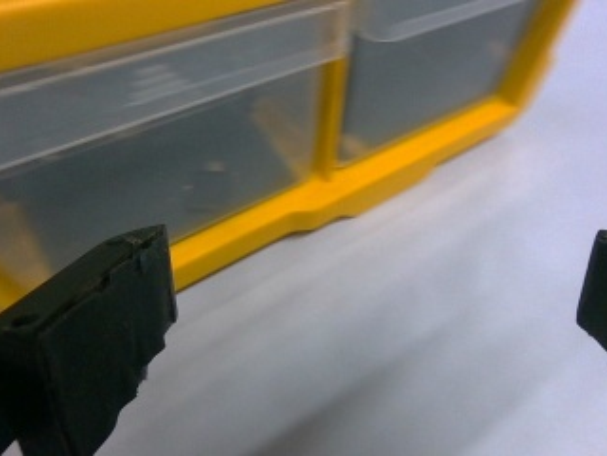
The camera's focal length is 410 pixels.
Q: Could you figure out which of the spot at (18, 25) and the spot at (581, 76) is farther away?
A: spot at (581, 76)
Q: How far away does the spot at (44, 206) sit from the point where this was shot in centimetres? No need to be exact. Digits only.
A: 12
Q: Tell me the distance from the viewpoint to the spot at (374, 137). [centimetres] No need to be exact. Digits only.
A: 18
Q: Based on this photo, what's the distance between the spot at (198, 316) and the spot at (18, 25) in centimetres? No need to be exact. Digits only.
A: 12
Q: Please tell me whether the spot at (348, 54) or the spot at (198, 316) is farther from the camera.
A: spot at (198, 316)
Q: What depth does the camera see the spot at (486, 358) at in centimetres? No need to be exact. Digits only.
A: 16
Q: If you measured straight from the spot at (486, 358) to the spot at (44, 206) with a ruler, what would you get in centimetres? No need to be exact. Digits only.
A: 16
